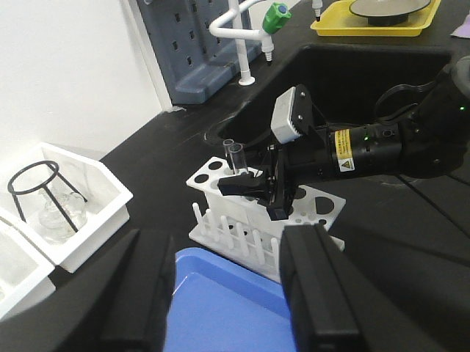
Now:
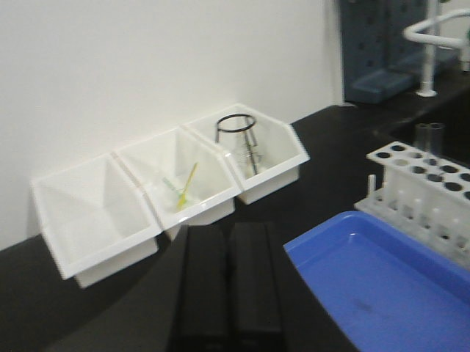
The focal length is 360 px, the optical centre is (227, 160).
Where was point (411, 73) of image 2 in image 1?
[230, 64]
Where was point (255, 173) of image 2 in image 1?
[75, 230]
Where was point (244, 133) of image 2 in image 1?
[46, 188]
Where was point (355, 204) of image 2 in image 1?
[190, 234]
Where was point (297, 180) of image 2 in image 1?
[128, 219]
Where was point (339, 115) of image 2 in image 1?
[169, 123]
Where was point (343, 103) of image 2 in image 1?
[171, 108]
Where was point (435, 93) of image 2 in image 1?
[254, 79]
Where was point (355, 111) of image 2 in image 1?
[184, 114]
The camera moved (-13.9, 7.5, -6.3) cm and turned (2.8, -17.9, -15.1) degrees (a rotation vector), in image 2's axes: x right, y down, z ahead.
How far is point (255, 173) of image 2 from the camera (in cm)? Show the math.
Match in image 1: (75, 230)
Lens distortion: small
Corrected for the turn = (75, 230) rotated by (-2.8, 17.9, 15.1) degrees = (180, 217)
Parallax in x = 180 − 255 = -75 px
Pixels from centre = 180 − 227 = -47 px
Depth = (focal length × move right − pixels from centre × move ahead) / parallax = (360 × (-13.9) − (-47) × (-6.3)) / (-75) = (-5004 − 296.1) / (-75) = -5300.1 / (-75) = 70.7 cm
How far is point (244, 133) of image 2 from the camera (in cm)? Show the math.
Match in image 1: (46, 188)
Lens distortion: small
Corrected for the turn = (46, 188) rotated by (-2.8, 17.9, 15.1) degrees = (167, 172)
Parallax in x = 167 − 244 = -77 px
Pixels from centre = 167 − 227 = -60 px
Depth = (focal length × move right − pixels from centre × move ahead) / parallax = (360 × (-13.9) − (-60) × (-6.3)) / (-77) = (-5004 − 378) / (-77) = -5382 / (-77) = 69.9 cm
